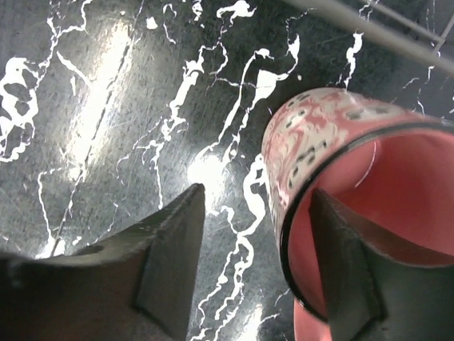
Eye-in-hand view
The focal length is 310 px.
Would moving the gripper 9 millimetres in its pointing direction leave it still before the pink mug at pixel (412, 172)?
Yes
Does the pink mug at pixel (412, 172) appear on the right-hand side relative to the gripper?
Yes
